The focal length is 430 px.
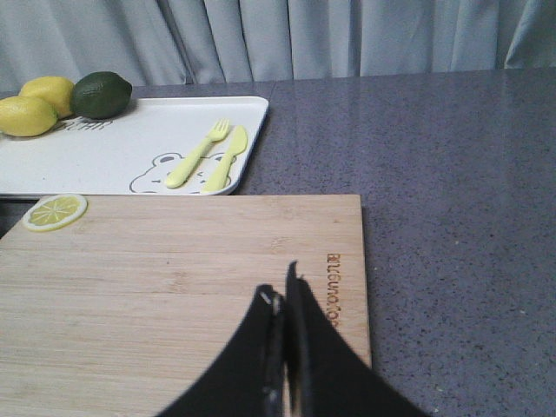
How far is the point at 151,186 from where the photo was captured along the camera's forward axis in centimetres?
47.7

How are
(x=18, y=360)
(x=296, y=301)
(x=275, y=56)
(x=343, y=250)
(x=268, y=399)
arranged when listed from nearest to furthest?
(x=268, y=399), (x=296, y=301), (x=18, y=360), (x=343, y=250), (x=275, y=56)

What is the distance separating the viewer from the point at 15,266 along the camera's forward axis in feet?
1.20

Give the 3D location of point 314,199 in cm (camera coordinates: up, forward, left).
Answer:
(-0.1, 40.6, -3.7)

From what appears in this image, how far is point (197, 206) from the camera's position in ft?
1.36

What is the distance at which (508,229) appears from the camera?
0.37 m

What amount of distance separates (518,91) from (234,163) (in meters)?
0.42

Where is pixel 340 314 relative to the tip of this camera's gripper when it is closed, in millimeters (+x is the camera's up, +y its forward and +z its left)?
(-47, 175, -42)

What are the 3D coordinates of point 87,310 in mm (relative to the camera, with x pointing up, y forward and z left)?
(-82, 316, 138)

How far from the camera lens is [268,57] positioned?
72.2 centimetres

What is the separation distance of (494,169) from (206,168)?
31.4 centimetres

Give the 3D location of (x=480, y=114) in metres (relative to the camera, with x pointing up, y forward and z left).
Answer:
(0.110, 0.565, -0.269)

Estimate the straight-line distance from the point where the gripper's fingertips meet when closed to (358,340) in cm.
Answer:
17.5

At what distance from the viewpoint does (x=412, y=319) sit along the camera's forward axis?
30.3cm

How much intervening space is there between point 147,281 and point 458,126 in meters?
0.42

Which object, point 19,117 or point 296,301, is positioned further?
point 19,117

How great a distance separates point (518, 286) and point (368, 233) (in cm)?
12.0

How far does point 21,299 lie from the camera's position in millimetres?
332

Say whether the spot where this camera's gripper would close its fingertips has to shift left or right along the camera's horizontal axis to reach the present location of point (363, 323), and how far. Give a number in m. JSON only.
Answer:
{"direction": "right", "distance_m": 0.055}

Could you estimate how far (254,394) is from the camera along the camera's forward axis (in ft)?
0.22

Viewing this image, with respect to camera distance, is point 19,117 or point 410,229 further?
point 19,117

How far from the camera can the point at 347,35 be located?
0.68m

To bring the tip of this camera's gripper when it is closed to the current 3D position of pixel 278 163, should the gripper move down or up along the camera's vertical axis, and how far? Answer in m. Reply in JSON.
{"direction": "up", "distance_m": 0.073}

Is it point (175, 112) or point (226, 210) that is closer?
point (226, 210)

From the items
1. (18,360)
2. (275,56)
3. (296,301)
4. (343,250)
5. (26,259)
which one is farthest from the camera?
(275,56)

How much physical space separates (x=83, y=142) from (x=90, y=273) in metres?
0.29

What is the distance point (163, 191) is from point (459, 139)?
1.147ft
